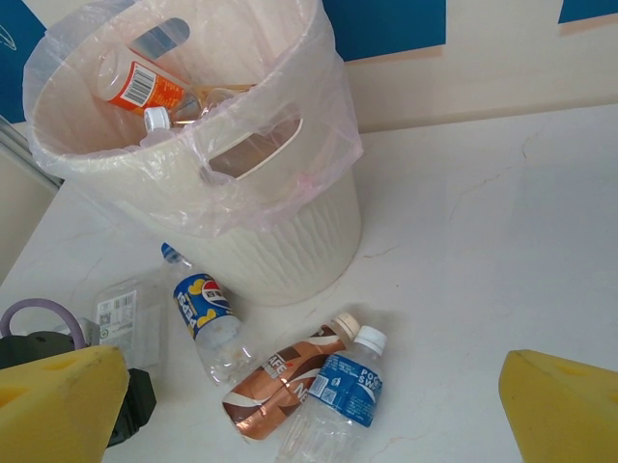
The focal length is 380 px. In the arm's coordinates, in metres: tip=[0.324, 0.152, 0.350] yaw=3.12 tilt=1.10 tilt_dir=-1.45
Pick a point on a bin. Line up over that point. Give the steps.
Bin: pixel (290, 241)
Going straight down, the gripper lands: below the image
Error right in the image ≈ -0.076 m
Error up in the image ≈ 0.175 m
Image right, in the arm's axes = (cos(yaw), sin(yaw)) = (cos(3.12), sin(3.12)) = (-1.000, 0.022)
Image up, in the arm's axes = (-sin(yaw), cos(yaw)) = (-0.022, -1.000)
Move = error right · image right + error up · image up = -0.076 · (-1.000, 0.022) + 0.175 · (-0.022, -1.000) = (0.072, -0.177) m
Target = tip + move = (0.324, 0.152) + (0.072, -0.177) = (0.396, -0.025) m
Distance to move = √(0.072² + (-0.177)²) = 0.191 m
Lined up already (within 0.02 m)? 0.191 ≥ 0.02, so no
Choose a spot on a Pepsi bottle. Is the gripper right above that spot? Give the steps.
Pepsi bottle: pixel (203, 307)
Going straight down, the gripper lands: below the image
Error right in the image ≈ -0.213 m
Error up in the image ≈ 0.160 m
Image right, in the arm's axes = (cos(yaw), sin(yaw)) = (cos(3.12), sin(3.12)) = (-1.000, 0.022)
Image up, in the arm's axes = (-sin(yaw), cos(yaw)) = (-0.022, -1.000)
Move = error right · image right + error up · image up = -0.213 · (-1.000, 0.022) + 0.160 · (-0.022, -1.000) = (0.209, -0.165) m
Target = tip + move = (0.324, 0.152) + (0.209, -0.165) = (0.533, -0.013) m
Distance to move = √(0.209² + (-0.165)²) = 0.266 m
Lined up (within 0.02 m)? 0.266 ≥ 0.02, so no
